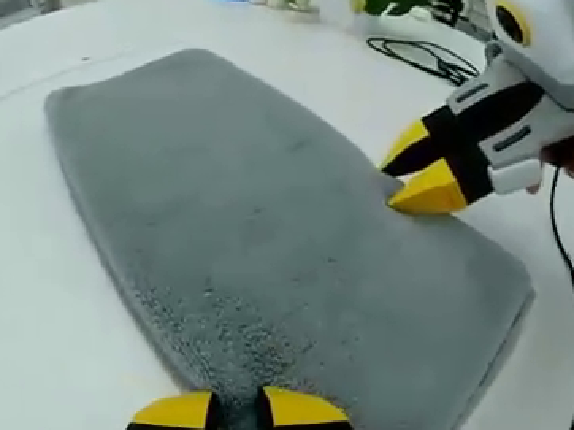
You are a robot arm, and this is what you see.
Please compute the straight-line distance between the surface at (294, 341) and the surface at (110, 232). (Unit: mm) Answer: 106 millimeters.
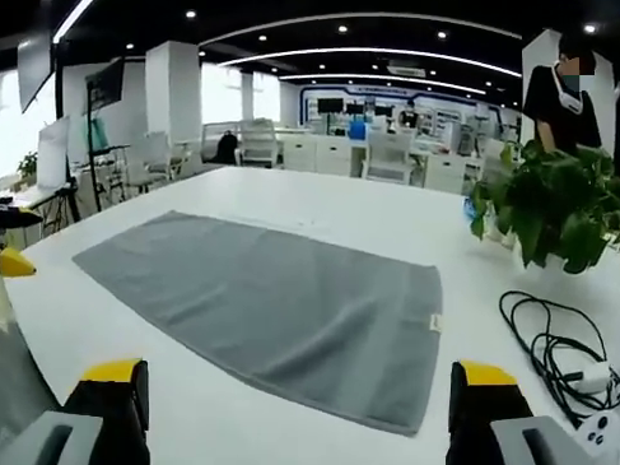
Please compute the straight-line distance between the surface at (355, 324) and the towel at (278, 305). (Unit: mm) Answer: 112 millimeters.
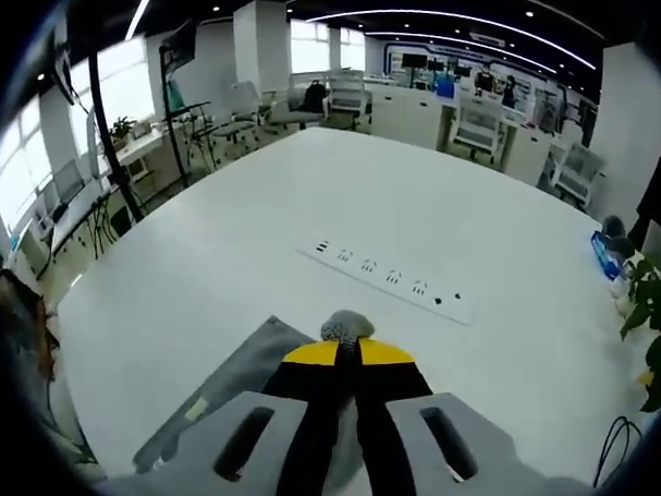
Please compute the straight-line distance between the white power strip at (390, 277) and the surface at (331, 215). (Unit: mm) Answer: 177 millimeters.
